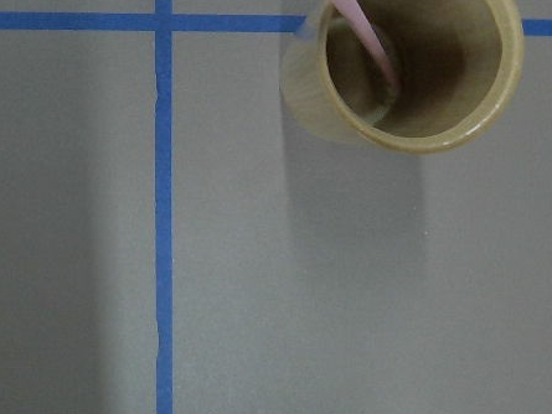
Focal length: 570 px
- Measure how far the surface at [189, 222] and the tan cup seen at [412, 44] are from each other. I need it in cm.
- 16.4 centimeters
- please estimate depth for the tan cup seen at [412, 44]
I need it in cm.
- 31.3 centimeters
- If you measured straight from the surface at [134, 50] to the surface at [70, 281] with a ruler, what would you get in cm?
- 14.5 centimeters
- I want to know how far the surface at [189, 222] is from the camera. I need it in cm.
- 34.8 centimeters
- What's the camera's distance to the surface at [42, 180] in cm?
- 33.5 centimeters
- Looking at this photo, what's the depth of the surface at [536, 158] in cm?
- 36.5 centimeters
